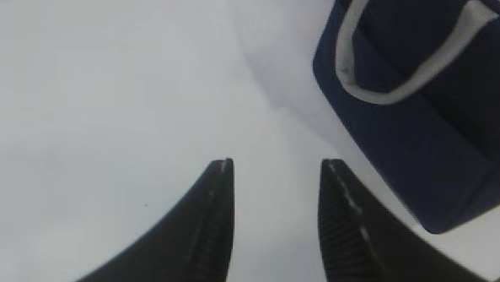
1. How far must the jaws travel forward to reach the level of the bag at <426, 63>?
19.7 centimeters
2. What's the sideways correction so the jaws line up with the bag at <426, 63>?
11.3 centimeters to the right
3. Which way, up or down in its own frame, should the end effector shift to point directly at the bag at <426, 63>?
down
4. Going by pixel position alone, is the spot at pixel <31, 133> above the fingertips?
yes
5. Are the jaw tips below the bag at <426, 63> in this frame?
yes
